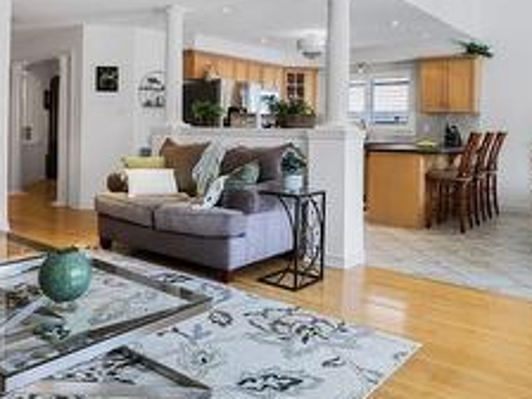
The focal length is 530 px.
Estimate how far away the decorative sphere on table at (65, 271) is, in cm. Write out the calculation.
Edges: (65, 247), (65, 303)
Physical size ~ 21.4 cm
Size in the image = 303 - 247 = 56 px
Distance from the camera = focal length * physical size / size in the image = 530 * 21.4 / 56 = 202.5 cm
